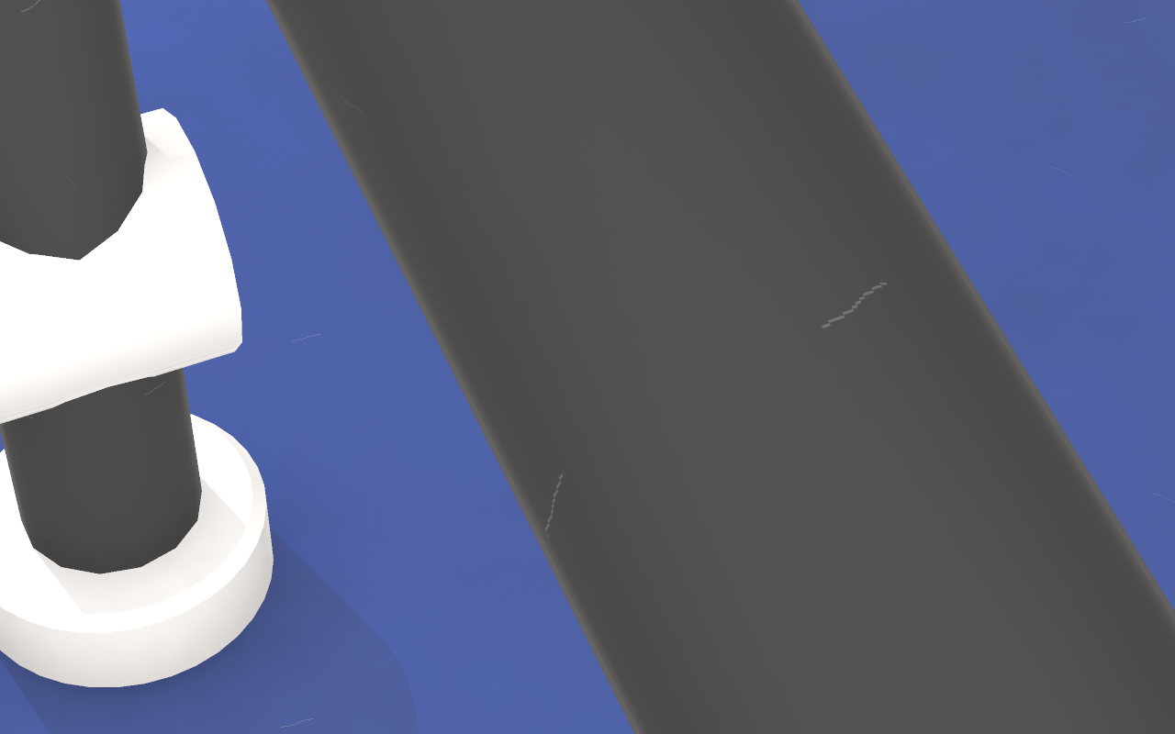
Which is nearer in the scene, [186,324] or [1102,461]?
[186,324]

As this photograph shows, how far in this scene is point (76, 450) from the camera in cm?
69.8

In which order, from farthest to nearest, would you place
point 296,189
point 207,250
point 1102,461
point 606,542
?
point 296,189 → point 1102,461 → point 207,250 → point 606,542

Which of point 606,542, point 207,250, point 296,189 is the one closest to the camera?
point 606,542

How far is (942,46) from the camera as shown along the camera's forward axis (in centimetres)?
98.7

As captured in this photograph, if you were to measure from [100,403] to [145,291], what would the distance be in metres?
0.046

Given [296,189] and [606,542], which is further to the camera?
[296,189]

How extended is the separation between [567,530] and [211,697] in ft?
1.687

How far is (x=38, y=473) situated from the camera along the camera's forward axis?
0.710m

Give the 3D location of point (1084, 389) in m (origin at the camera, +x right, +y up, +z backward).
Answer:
(0.175, -0.008, -0.848)

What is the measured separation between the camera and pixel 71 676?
0.743m

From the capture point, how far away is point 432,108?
264 mm

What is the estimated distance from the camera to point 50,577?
2.415ft

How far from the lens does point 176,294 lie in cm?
66.4

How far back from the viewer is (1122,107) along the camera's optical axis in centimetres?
96.0

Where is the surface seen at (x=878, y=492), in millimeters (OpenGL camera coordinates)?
(28, -12, -235)

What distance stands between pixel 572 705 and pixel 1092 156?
0.336 meters

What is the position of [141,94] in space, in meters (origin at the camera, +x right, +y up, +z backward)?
(-0.178, 0.109, -0.959)

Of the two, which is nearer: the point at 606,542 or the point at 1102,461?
the point at 606,542

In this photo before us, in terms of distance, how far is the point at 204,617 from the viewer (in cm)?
74.0

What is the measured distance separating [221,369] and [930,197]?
0.912ft

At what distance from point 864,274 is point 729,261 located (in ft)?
0.046

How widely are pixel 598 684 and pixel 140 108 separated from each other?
13.26 inches
